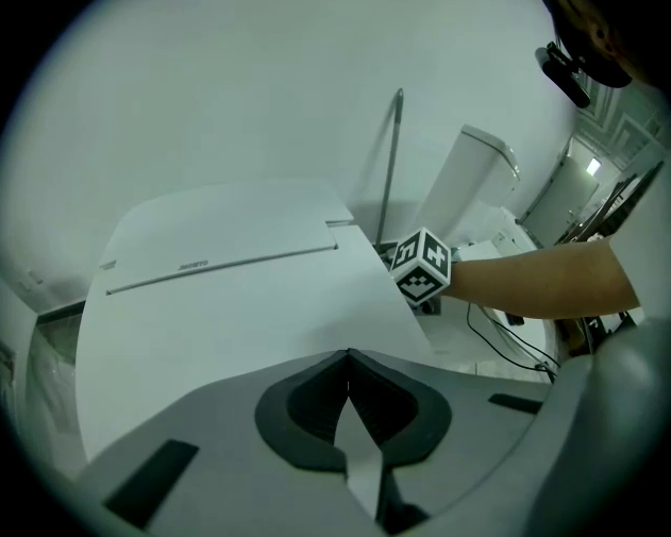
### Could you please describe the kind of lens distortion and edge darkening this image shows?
Fisheye distortion with dark corners.

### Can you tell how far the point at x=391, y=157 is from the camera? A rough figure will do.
462 millimetres

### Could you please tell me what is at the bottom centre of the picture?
It is a gripper with dark, angled fingers.

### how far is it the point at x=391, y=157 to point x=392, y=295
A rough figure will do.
508 millimetres

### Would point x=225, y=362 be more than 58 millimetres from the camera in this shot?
yes

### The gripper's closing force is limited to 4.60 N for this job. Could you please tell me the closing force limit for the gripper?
The gripper's closing force limit is 4.60 N.

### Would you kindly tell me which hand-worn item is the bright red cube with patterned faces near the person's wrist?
The cube near the person's wrist is not red; it is white with black patterns.

